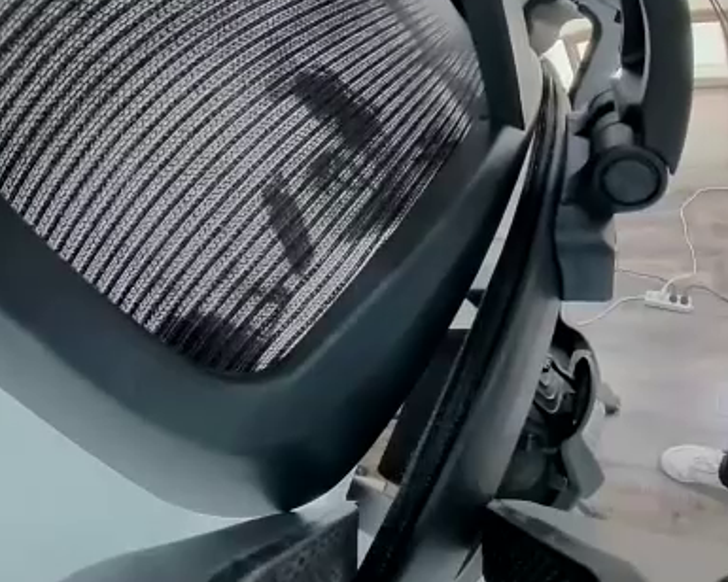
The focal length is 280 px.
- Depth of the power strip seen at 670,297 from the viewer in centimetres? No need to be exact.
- Roughly 76 cm.
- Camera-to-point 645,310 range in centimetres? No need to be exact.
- Roughly 82 cm.
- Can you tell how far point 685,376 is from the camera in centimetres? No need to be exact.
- Roughly 58 cm.
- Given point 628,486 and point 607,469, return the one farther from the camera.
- Point 607,469.
